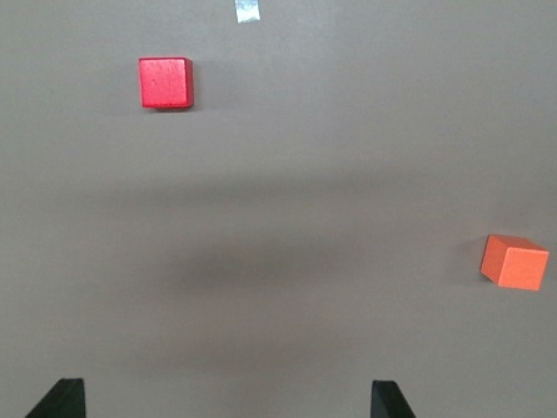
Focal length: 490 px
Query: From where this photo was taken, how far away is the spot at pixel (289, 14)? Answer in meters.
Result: About 0.525 meters from the camera.
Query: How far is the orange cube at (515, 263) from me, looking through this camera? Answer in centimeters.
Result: It's roughly 55.9 centimeters from the lens.
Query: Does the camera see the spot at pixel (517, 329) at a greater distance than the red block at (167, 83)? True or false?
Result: true
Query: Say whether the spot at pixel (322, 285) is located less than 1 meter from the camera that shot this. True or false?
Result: true
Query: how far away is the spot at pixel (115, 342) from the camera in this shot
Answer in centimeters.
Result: About 61.1 centimeters from the camera.
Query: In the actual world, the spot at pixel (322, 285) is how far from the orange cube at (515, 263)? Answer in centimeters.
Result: Looks like 22.2 centimeters.
